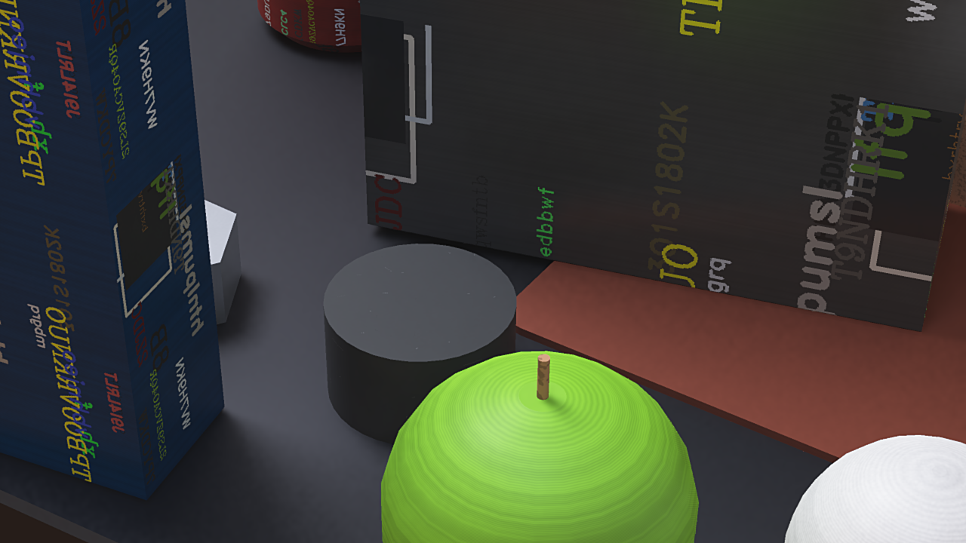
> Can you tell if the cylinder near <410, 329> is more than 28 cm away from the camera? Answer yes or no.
Yes
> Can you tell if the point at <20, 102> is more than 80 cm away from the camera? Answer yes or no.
No
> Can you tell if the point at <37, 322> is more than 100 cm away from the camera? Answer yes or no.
No
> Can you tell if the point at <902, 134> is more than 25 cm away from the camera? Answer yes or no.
Yes
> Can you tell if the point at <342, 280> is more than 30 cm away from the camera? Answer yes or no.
Yes
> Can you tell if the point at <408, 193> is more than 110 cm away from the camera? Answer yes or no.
No
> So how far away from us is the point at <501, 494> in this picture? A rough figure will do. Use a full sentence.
In this image, the depth of the point at <501, 494> is roughly 37 cm.
